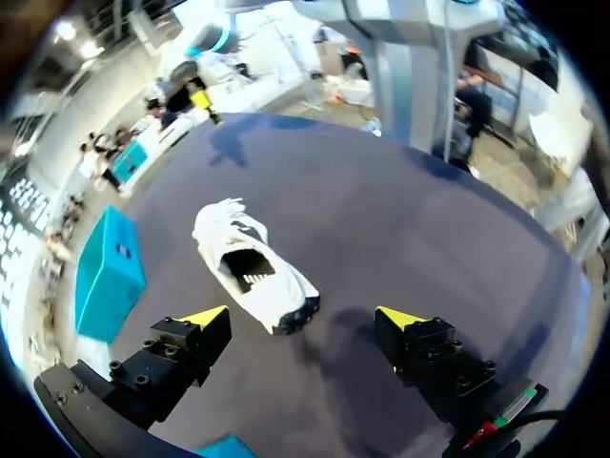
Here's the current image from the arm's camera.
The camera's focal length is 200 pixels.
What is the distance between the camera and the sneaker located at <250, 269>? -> around 0.282 m
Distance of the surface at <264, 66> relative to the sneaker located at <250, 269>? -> around 3.877 m
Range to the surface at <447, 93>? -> around 0.425 m
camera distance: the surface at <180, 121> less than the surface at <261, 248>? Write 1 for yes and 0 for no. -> 0
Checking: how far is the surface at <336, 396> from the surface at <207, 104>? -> around 0.534 m
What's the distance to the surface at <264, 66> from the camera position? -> around 2.621 m
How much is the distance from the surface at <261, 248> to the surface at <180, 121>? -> around 1.685 m
